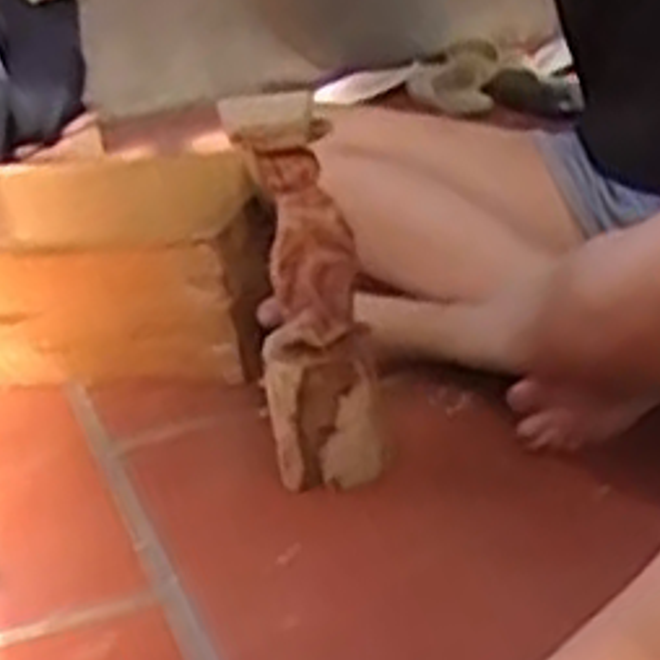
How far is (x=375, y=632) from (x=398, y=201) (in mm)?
437

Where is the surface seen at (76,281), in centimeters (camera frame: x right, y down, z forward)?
(-22.1, -4.1, 133.2)

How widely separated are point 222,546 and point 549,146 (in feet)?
1.705

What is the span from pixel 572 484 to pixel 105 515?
37.9cm

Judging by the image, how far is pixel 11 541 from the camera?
1172 mm

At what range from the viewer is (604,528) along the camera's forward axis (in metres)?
1.105

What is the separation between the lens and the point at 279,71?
2451 mm

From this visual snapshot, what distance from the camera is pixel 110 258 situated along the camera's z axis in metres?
1.301

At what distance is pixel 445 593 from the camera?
41.52 inches

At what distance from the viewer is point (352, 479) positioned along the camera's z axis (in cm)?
118.7

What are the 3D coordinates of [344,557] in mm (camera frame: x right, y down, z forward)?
(10, 167, 1095)

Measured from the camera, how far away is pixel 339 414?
1165mm

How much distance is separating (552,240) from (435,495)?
0.373 metres

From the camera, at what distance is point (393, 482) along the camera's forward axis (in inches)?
46.54

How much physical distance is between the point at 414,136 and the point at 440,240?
102mm

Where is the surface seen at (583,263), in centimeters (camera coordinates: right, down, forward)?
(18.1, -4.7, 108.0)

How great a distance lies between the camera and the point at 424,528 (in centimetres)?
111.6

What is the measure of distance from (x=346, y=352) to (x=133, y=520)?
214 mm
